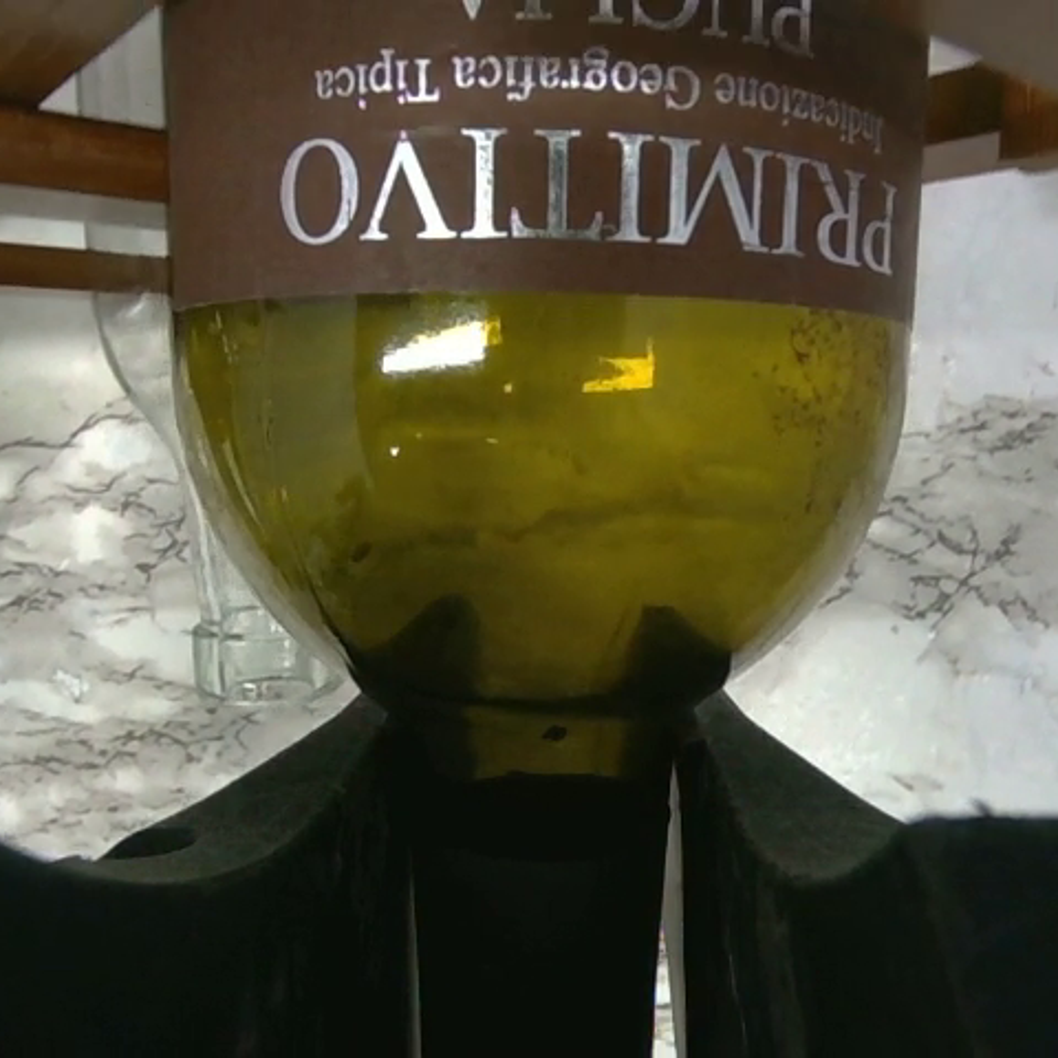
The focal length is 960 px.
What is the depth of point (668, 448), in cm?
8.6
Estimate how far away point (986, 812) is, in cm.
26.5
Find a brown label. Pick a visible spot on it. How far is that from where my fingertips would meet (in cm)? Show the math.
Where the fingertips would meet: at (558, 657), depth ≈ 14.9 cm
Brown label: at (433, 144), depth ≈ 7.8 cm
Ahead = object depth − fingertip depth = 7.8 − 14.9 = -7.1 cm
Right of the fingertips ≈ -0.8 cm
Down from the fingertips ≈ -5.1 cm
Straight-line distance = √(ahead² + right² + down²) = √((-7.1)² + (-0.8)² + (-5.1)²) = 8.8 cm
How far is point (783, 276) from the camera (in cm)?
8.7
